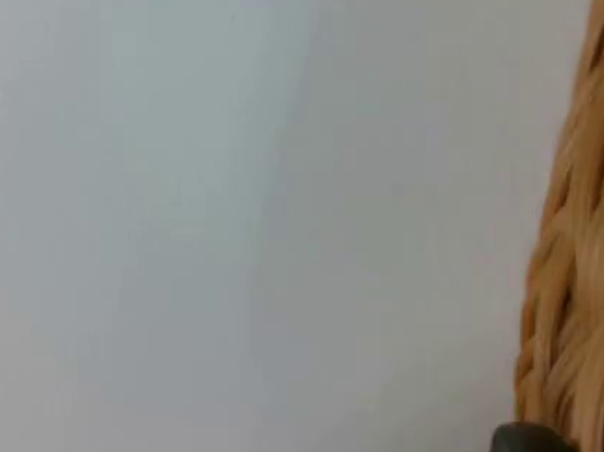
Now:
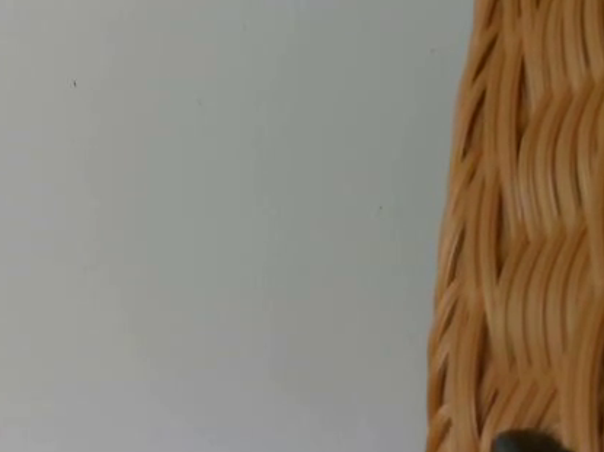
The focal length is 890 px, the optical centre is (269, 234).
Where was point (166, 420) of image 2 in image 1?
[192, 211]
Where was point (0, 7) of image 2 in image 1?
out of view
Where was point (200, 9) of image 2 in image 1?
out of view
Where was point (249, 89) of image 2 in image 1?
out of view
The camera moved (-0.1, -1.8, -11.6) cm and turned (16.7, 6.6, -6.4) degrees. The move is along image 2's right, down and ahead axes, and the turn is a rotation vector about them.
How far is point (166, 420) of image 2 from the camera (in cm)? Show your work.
In image 1: (192, 211)
Lens distortion: small
Without the rotation = (192, 211) rotated by (-16.7, -6.6, 6.4) degrees = (70, 463)
Shift in x = 70 - 166 = -96 px
Pixels from centre = 70 - 269 = -199 px
Depth = (focal length · move right - pixels from centre · move ahead) / shift = (890 · (-0.1) - (-199) · (-11.6)) / (-96) = (-89 - 2308.4) / (-96) = -2397.4 / (-96) = 25.0 cm
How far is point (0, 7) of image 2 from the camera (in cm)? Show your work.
In image 1: out of view, so can't triangulate
Depth ≈ 24.3 cm
